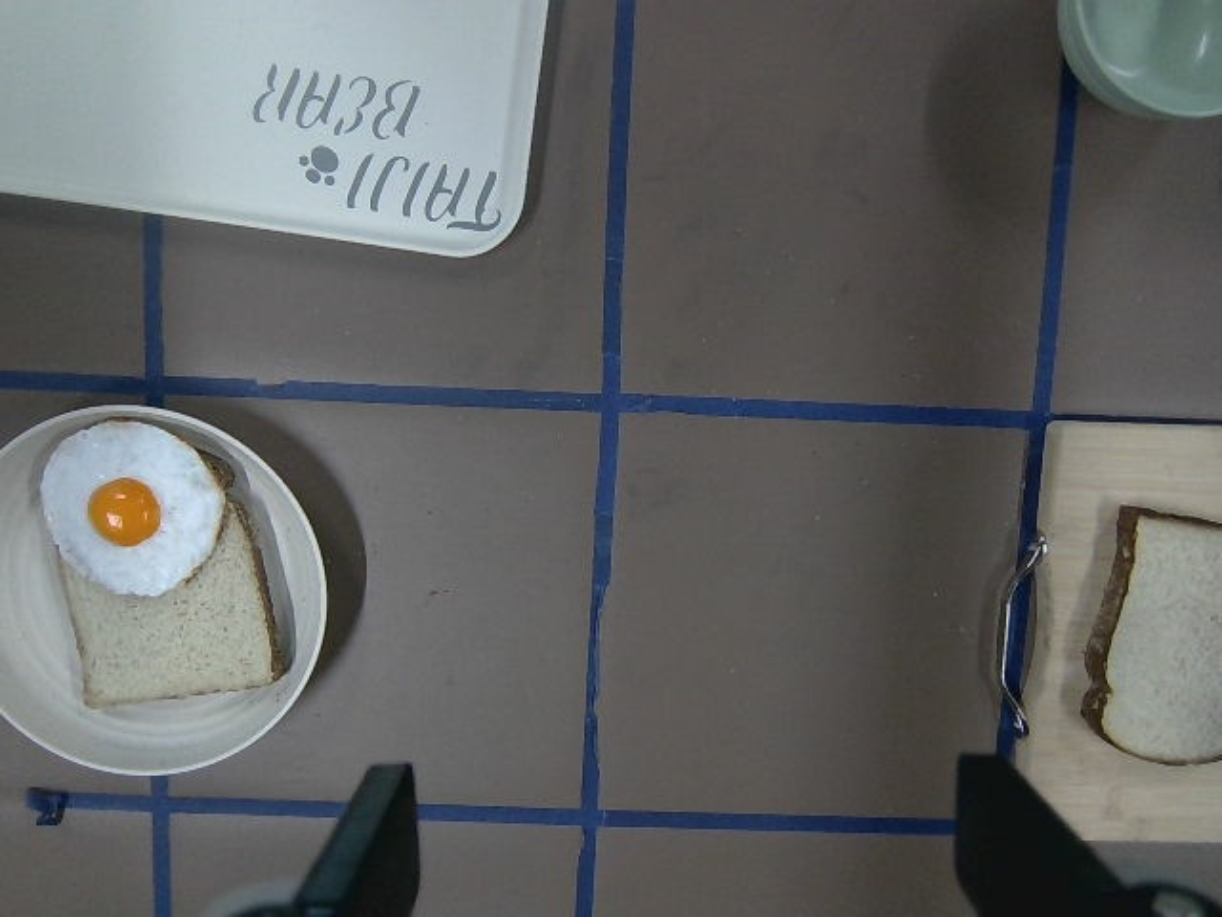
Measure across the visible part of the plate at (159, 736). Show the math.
Physical size: about 19.8 cm
Opposite edges: (163, 409), (163, 772)
Size in pixels = 772 - 409 = 363 px
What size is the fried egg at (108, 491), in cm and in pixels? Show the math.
Physical size: about 9.4 cm
Opposite edges: (52, 454), (206, 556)
Size in pixels = sqrt((206 - 52)^2 + (556 - 454)^2) = 185 px
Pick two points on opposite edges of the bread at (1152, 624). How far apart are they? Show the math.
Physical size: about 14.0 cm
Opposite edges: (1152, 511), (1152, 759)
Size in pixels = 759 - 511 = 248 px
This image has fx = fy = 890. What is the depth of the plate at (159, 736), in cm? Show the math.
Depth = focal length * physical size / size in pixels = 890 * 19.8 / 363 = 48.5 cm
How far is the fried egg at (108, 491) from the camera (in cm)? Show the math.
Depth = focal length * physical size / size in pixels = 890 * 9.4 / 185 = 45.2 cm
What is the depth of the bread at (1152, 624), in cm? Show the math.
Depth = focal length * physical size / size in pixels = 890 * 14.0 / 248 = 50.2 cm
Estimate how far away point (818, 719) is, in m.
0.508
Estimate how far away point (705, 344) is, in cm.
48.1
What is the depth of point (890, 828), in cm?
51.7
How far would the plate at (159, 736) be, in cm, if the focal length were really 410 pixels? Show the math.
Depth = focal length * physical size / size in pixels = 410 * 19.8 / 363 = 22.4 cm
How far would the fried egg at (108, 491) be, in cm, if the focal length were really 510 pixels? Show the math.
Depth = focal length * physical size / size in pixels = 510 * 9.4 / 185 = 25.9 cm
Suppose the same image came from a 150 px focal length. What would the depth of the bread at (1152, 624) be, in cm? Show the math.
Depth = focal length * physical size / size in pixels = 150 * 14.0 / 248 = 8.5 cm
